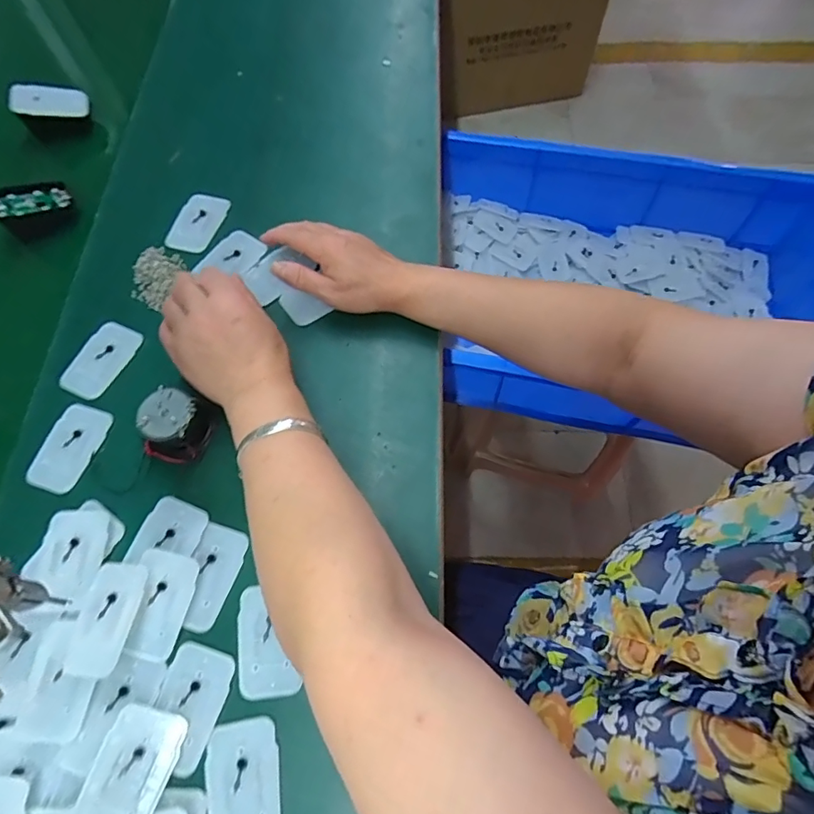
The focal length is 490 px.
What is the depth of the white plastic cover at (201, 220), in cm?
49.2
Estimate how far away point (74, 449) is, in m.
0.396
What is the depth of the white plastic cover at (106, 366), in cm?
43.0
